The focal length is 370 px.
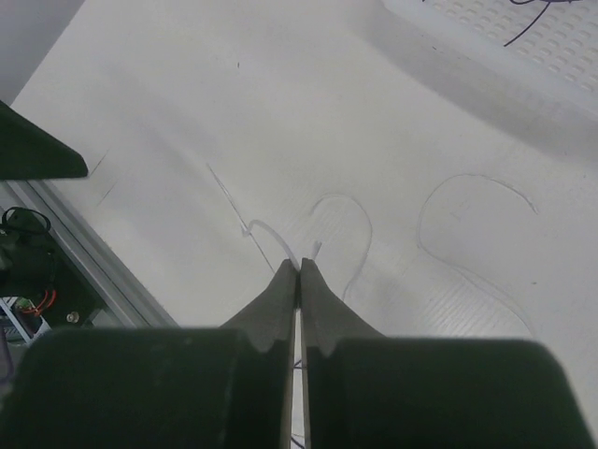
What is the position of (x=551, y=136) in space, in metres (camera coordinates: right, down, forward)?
(0.225, -0.083, 0.323)

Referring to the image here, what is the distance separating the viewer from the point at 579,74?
1.047ft

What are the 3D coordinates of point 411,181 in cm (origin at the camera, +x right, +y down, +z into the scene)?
(10.8, -4.7, 35.2)

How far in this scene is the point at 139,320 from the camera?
16.41 inches

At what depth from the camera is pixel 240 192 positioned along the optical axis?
405mm

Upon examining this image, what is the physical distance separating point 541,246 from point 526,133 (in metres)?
0.104

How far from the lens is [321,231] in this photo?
14.59 inches

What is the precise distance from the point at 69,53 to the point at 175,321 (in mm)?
433

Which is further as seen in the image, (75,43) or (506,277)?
(75,43)

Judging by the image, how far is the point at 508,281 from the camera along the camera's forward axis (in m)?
0.315

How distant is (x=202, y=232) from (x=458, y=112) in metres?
0.294

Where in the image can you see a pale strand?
[371, 230]

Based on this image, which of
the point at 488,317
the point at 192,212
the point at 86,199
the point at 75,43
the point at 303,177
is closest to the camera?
the point at 488,317

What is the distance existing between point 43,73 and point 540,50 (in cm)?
64.8

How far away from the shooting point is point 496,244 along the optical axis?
0.322 metres

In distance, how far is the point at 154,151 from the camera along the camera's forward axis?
45.2 cm

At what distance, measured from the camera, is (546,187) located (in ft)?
1.043

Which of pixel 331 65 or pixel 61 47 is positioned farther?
pixel 61 47
